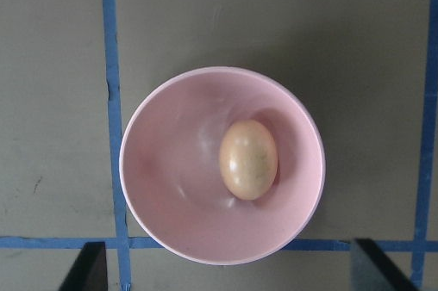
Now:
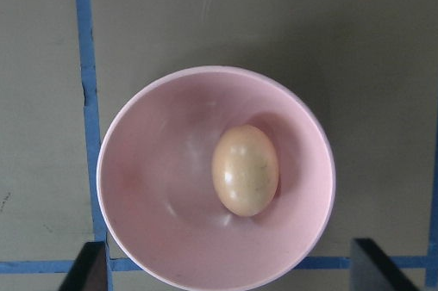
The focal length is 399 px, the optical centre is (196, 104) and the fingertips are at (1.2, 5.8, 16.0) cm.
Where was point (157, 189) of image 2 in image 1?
[171, 175]
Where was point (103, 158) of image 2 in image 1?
[124, 147]
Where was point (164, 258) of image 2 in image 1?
[176, 234]
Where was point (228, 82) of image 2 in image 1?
[235, 81]
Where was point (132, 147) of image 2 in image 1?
[150, 137]
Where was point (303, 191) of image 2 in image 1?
[298, 178]
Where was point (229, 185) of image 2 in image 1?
[233, 172]
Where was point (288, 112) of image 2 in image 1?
[286, 108]
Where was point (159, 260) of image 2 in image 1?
[171, 235]
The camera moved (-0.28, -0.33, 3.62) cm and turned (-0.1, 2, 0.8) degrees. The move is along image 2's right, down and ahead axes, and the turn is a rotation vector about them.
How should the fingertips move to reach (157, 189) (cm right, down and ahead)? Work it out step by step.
Same point in image 1: (171, 175)
Lens distortion: small
Without the rotation = (171, 175) rotated by (0.1, -2, -0.8) degrees = (158, 175)
Disparity in y = 175 - 189 = -14 px
Pixels from centre = 175 - 104 = 71 px
Depth = (focal length * move down - pixels from centre * move ahead) / disparity = (399 * (-0.33) - 71 * 3.62) / (-14) = (-131.67 - 257.02) / (-14) = -388.69 / (-14) = 27.8 cm
Right of the camera = (x - centre x) * depth / focal length = (157 - 196) * 27.8 / 399 = -2.7 cm
Down from the camera = (y - centre y) * depth / focal length = (189 - 104) * 27.8 / 399 = 5.9 cm
Offset = (right, down, depth) - fingertips = (-2.7, 5.9, 27.8) - (1.2, 5.8, 16.0) = (-3.9, 0.1, 11.8) cm
Between the fingers? no
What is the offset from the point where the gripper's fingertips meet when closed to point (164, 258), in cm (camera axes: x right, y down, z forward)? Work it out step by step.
Same point in image 1: (176, 234)
Lens distortion: small
Without the rotation = (176, 234) rotated by (0.1, -2, -0.8) degrees = (164, 234)
Disparity in y = 234 - 258 = -24 px
Pixels from centre = 234 - 104 = 130 px
Depth = (focal length * move down - pixels from centre * move ahead) / disparity = (399 * (-0.33) - 130 * 3.62) / (-24) = (-131.67 - 470.6) / (-24) = -602.27 / (-24) = 25.1 cm
Right of the camera = (x - centre x) * depth / focal length = (164 - 196) * 25.1 / 399 = -2.0 cm
Down from the camera = (y - centre y) * depth / focal length = (258 - 104) * 25.1 / 399 = 9.7 cm
Offset = (right, down, depth) - fingertips = (-2.0, 9.7, 25.1) - (1.2, 5.8, 16.0) = (-3.2, 3.9, 9.1) cm
Between the fingers? no
